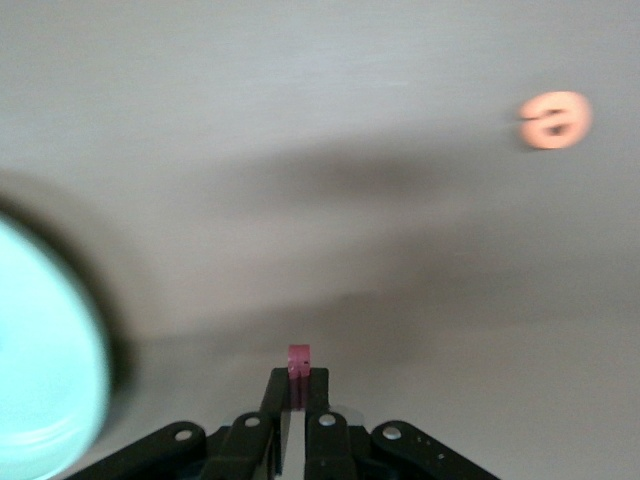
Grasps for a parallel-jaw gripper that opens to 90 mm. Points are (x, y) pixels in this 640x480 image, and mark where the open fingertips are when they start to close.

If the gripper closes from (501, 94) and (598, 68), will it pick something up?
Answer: No

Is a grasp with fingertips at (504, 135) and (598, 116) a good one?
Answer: Yes

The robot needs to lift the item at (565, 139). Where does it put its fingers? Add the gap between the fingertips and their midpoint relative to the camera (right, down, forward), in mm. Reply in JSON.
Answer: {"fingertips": [[542, 169], [557, 66]], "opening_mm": 46, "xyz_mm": [106, -58, 180]}

